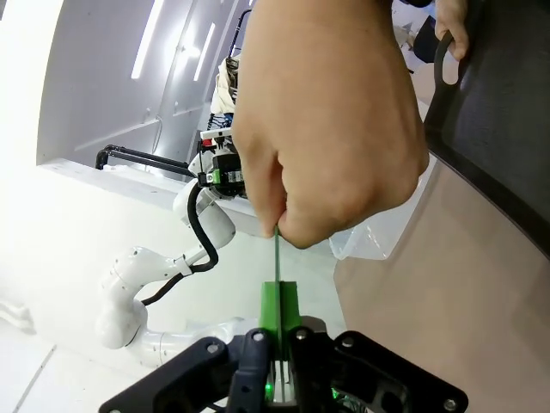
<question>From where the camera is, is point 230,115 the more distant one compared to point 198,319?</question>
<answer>Nope.</answer>
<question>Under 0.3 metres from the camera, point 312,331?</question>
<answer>Yep.</answer>
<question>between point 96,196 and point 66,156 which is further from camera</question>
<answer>Point 66,156.</answer>
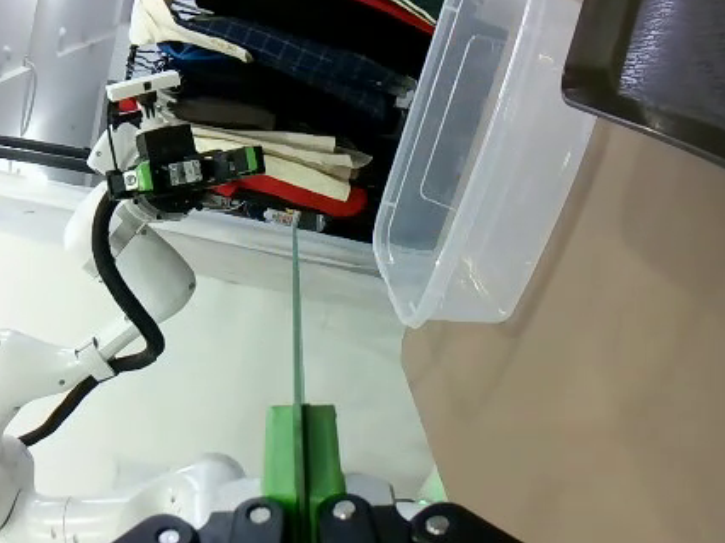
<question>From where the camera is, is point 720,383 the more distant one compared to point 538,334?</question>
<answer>Nope.</answer>
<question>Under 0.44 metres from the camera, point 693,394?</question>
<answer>Yep.</answer>
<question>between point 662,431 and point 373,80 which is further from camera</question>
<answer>Point 373,80.</answer>
